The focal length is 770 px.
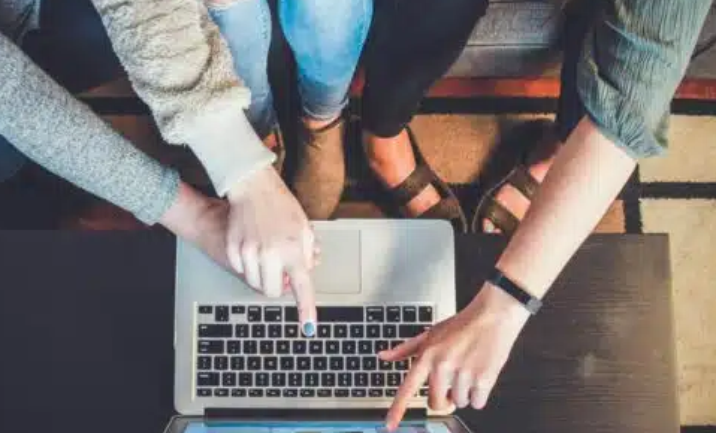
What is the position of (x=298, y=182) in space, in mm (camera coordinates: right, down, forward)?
(-96, -54, 1227)

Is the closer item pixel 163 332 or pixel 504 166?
pixel 163 332

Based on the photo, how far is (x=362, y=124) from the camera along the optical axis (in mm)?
1242

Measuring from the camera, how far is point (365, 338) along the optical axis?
0.81m

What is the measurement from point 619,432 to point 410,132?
0.64m

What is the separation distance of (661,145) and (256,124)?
52 centimetres

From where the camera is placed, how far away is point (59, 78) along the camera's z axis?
39.0 inches

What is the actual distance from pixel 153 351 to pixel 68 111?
0.86 ft

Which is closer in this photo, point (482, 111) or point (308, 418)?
point (308, 418)

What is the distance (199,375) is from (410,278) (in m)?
0.24

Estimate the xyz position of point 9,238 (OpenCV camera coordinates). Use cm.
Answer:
(-37, 2, 80)

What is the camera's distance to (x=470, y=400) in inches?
30.7

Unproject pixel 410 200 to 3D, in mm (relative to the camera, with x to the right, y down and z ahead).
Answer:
(85, -26, 1267)

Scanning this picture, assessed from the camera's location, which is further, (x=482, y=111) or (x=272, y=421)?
(x=482, y=111)

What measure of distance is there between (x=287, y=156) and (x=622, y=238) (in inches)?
23.6

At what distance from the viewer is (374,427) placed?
78cm

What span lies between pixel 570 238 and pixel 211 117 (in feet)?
1.23

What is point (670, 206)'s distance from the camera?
136cm

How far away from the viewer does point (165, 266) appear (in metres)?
0.81

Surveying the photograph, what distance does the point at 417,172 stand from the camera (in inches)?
49.8

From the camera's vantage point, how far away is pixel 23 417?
0.78 metres
